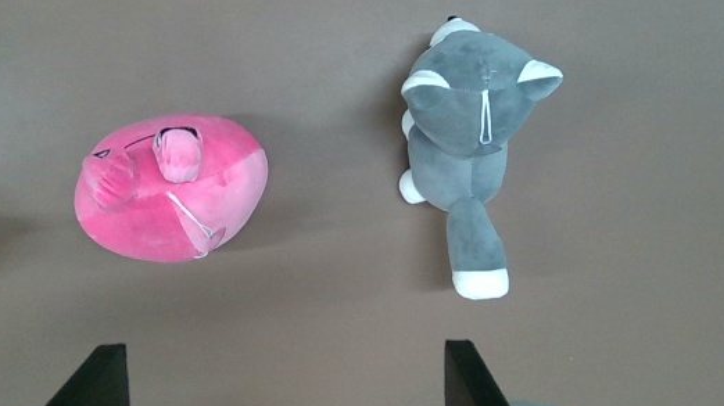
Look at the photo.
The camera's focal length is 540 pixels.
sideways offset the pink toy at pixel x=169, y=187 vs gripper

left by 11.8 centimeters

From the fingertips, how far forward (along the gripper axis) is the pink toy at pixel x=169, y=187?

30.1 centimeters

